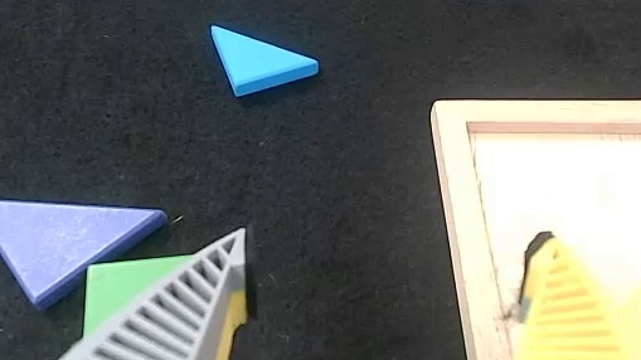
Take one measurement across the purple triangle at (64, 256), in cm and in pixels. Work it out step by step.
True size ≈ 2.9 cm
Edge pixels: (62, 296), (67, 204)
Size in the image = √((67 - 62)² + (296 - 204)²) = 92 px
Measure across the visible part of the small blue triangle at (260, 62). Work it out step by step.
True size ≈ 2.2 cm
Edge pixels: (249, 95), (267, 43)
Size in the image = √((267 - 249)² + (95 - 43)²) = 55 px
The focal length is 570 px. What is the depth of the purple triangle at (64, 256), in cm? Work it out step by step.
Distance = focal length · true size / size in the image = 570 · 2.9 / 92 = 18.0 cm
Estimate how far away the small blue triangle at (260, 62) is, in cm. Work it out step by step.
Distance = focal length · true size / size in the image = 570 · 2.2 / 55 = 22.8 cm
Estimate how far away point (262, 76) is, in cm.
21.6
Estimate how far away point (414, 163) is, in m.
0.20
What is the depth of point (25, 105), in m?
0.22
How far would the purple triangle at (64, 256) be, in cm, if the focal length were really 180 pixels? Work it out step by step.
Distance = focal length · true size / size in the image = 180 · 2.9 / 92 = 5.7 cm
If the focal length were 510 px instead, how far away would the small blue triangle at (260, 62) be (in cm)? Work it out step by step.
Distance = focal length · true size / size in the image = 510 · 2.2 / 55 = 20.4 cm
